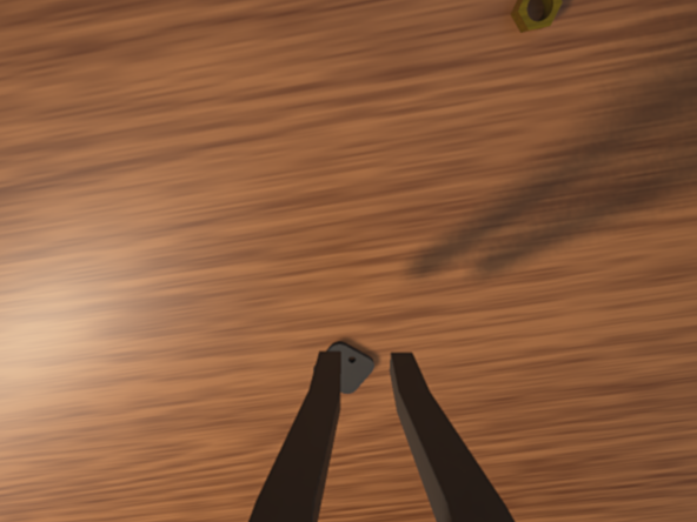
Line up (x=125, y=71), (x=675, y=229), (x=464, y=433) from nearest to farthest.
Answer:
(x=125, y=71) → (x=675, y=229) → (x=464, y=433)

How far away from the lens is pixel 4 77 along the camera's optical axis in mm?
141

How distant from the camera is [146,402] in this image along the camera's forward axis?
0.204 meters

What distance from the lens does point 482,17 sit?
0.451 feet

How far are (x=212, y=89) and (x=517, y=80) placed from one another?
0.379 feet

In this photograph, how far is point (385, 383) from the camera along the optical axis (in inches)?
7.95

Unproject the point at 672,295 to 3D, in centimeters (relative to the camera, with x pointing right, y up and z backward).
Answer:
(15.3, -1.6, -18.5)

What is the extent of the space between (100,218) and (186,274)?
42mm

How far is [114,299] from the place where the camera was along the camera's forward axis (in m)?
0.179

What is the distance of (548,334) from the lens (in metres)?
0.192

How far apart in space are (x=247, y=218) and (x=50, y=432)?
0.174m

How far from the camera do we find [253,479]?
0.228 meters

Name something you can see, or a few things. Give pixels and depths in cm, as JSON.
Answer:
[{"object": "nut", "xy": [549, 4], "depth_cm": 13.3}, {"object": "key", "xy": [352, 367], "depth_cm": 19.4}]

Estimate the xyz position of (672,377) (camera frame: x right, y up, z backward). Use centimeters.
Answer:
(17.0, -6.1, -20.4)

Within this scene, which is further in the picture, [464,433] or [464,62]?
[464,433]

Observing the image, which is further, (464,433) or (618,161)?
(464,433)

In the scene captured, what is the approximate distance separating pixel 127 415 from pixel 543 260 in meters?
0.228

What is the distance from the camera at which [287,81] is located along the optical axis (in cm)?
14.4
